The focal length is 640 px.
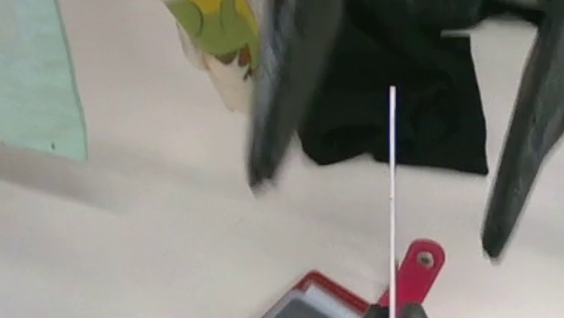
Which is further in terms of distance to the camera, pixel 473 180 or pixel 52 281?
pixel 473 180

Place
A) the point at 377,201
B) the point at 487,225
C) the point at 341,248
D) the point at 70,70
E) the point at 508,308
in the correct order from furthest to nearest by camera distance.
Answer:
1. the point at 377,201
2. the point at 341,248
3. the point at 508,308
4. the point at 70,70
5. the point at 487,225

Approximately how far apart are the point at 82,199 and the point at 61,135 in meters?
0.118

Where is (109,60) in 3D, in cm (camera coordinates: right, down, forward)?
(-11.9, -6.8, 50.1)

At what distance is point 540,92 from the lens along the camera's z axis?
0.127 meters

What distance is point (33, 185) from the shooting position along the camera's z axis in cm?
40.7

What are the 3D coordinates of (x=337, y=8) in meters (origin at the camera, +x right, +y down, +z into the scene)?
(0.014, -0.037, 0.167)

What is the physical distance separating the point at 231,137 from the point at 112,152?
7.4 centimetres

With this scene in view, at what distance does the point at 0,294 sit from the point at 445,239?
0.244 m

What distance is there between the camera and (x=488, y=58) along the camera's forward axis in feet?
1.753

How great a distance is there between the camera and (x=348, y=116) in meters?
0.428

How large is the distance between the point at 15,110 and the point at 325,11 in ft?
0.593

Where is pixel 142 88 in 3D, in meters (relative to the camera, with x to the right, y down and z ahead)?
(-0.094, -0.047, 0.479)

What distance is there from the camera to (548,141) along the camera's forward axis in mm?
130

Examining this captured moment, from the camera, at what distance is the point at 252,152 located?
14.5cm

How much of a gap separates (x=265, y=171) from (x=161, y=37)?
0.401 m

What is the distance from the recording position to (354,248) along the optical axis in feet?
1.238

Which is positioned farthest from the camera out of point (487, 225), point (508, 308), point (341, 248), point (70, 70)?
point (341, 248)

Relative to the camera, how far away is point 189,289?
13.94 inches

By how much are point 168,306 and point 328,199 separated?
0.119 m

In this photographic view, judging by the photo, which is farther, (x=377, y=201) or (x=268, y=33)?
(x=377, y=201)

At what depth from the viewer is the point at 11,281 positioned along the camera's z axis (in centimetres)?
35.5
